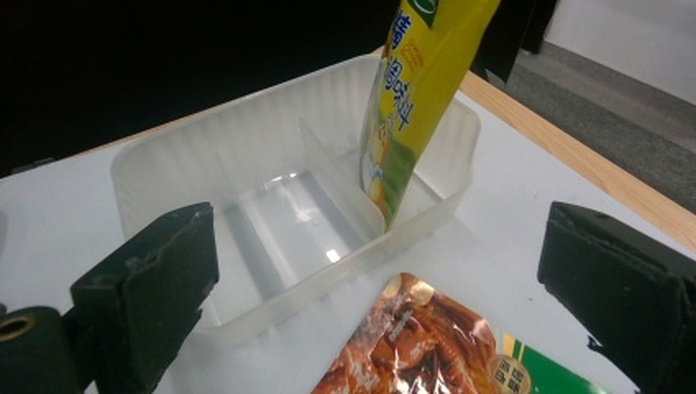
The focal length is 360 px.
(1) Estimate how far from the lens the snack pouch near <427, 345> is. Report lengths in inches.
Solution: 9.0 in
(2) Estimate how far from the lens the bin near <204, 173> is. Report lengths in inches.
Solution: 11.6 in
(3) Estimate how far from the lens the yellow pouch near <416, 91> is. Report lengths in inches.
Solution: 7.4 in
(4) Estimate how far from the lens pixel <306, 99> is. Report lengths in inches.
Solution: 12.0 in
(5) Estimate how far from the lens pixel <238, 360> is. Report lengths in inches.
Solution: 9.4 in
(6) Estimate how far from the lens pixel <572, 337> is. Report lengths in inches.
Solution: 9.2 in
